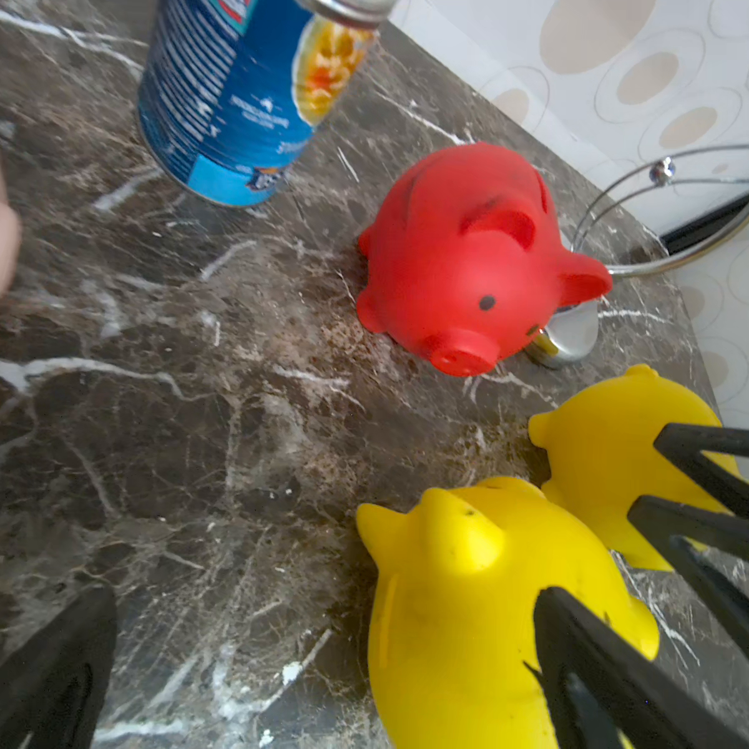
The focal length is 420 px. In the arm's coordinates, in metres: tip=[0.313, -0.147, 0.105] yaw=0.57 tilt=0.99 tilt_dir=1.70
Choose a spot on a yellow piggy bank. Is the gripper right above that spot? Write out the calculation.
Yellow piggy bank: at (487, 544)
Going straight down, the gripper lands at: (192, 587)
Gap right in the image ≈ 0.079 m
Gap up in the image ≈ 0.015 m
Image right, in the arm's axes = (cos(yaw), sin(yaw)) = (cos(0.57), sin(0.57)) = (0.842, 0.540)
Image up, in the arm's axes = (-sin(yaw), cos(yaw)) = (-0.540, 0.842)
Move = gap right * image right + gap up * image up = 0.079 * (0.842, 0.540) + 0.015 * (-0.540, 0.842) = (0.058, 0.055) m
Goal = tip + move = (0.313, -0.147) + (0.058, 0.055) = (0.371, -0.092) m
Length of the move = sqrt(0.058^2 + 0.055^2) = 0.080 m
Lined up (within 0.02 m)? 0.080 >= 0.02, so no
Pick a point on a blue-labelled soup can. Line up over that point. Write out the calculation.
Blue-labelled soup can: at (249, 68)
Going straight down, the gripper lands at: (192, 587)
Gap right in the image ≈ -0.022 m (measured parallel to the ground, though from here the point appears right of the landing spot)
Gap up in the image ≈ 0.175 m
Image right, in the arm's axes = (cos(yaw), sin(yaw)) = (cos(0.57), sin(0.57)) = (0.842, 0.540)
Image up, in the arm's axes = (-sin(yaw), cos(yaw)) = (-0.540, 0.842)
Move = gap right * image right + gap up * image up = -0.022 * (0.842, 0.540) + 0.175 * (-0.540, 0.842) = (-0.113, 0.135) m
Goal = tip + move = (0.313, -0.147) + (-0.113, 0.135) = (0.200, -0.012) m
Length of the move = sqrt((-0.113)^2 + 0.135^2) = 0.176 m
Already lined up (within 0.02 m)? 0.176 >= 0.02, so no
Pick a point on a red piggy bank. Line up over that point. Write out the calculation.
Red piggy bank: at (474, 271)
Going straight down, the gripper lands at: (192, 587)
Gap right in the image ≈ 0.089 m
Gap up in the image ≈ 0.124 m
Image right, in the arm's axes = (cos(yaw), sin(yaw)) = (cos(0.57), sin(0.57)) = (0.842, 0.540)
Image up, in the arm's axes = (-sin(yaw), cos(yaw)) = (-0.540, 0.842)
Move = gap right * image right + gap up * image up = 0.089 * (0.842, 0.540) + 0.124 * (-0.540, 0.842) = (0.008, 0.152) m
Goal = tip + move = (0.313, -0.147) + (0.008, 0.152) = (0.321, 0.005) m
Length of the move = sqrt(0.008^2 + 0.152^2) = 0.152 m
Already lined up (within 0.02 m)? 0.152 >= 0.02, so no
